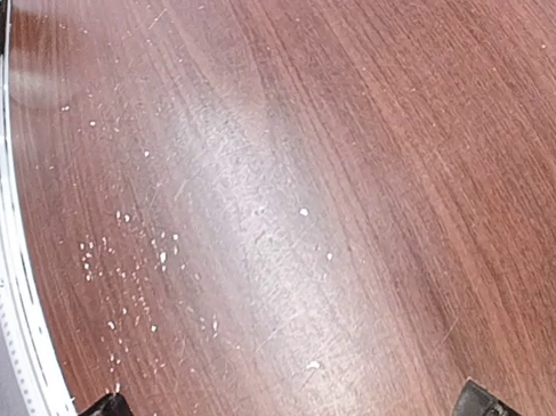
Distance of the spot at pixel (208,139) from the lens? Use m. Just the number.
0.192
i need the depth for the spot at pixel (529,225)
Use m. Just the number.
0.116
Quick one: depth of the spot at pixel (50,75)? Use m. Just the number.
0.303
